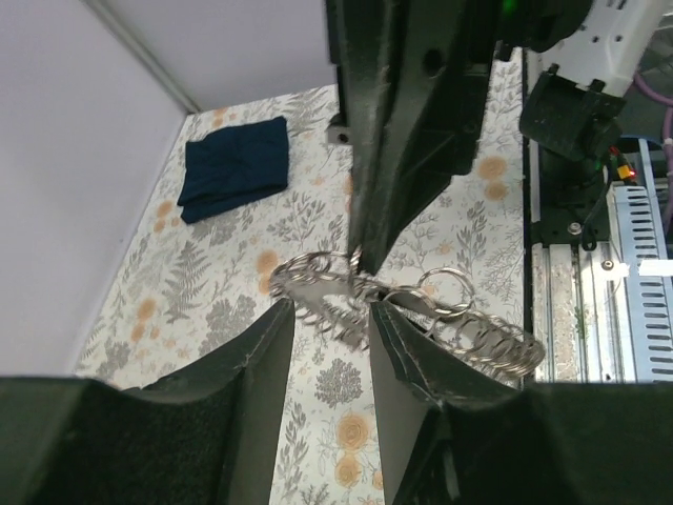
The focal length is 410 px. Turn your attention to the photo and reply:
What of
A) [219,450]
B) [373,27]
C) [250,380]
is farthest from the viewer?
[373,27]

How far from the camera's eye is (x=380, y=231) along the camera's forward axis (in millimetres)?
152

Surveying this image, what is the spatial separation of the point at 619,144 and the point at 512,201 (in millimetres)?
148

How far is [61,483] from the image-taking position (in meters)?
0.03

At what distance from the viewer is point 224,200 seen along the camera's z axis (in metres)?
0.73

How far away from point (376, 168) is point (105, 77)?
33.32 inches

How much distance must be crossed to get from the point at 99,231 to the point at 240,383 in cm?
82.2

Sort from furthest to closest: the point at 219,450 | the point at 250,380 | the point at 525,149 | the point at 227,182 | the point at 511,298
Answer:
1. the point at 227,182
2. the point at 525,149
3. the point at 511,298
4. the point at 250,380
5. the point at 219,450

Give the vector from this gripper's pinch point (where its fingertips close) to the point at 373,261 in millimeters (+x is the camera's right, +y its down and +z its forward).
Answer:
(17, -17, 5)

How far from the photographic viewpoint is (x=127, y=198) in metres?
0.83

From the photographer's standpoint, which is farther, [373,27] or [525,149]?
[525,149]

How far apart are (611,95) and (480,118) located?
28.8 cm

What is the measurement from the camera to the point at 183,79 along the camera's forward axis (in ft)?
2.97

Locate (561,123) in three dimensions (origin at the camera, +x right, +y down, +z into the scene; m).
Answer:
(0.218, -0.132, 0.398)

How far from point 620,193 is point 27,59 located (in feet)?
2.94

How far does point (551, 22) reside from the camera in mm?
243

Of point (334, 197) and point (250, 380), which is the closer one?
point (250, 380)

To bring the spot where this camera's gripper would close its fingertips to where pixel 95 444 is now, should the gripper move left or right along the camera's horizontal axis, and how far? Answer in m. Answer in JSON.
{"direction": "left", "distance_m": 0.019}

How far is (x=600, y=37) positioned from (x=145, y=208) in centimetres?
79.7

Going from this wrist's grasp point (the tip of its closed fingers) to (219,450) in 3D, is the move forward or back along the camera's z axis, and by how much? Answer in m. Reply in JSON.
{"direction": "back", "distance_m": 0.087}

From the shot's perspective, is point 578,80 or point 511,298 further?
point 511,298

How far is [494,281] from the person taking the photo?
48.7 cm

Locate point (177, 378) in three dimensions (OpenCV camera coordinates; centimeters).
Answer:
(-3.1, 2.3, 7.8)

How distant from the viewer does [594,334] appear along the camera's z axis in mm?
420

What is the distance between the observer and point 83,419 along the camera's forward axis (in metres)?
0.04

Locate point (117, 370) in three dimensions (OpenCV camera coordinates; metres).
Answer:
(-0.359, 0.182, 0.657)

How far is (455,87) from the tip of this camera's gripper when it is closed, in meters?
0.11
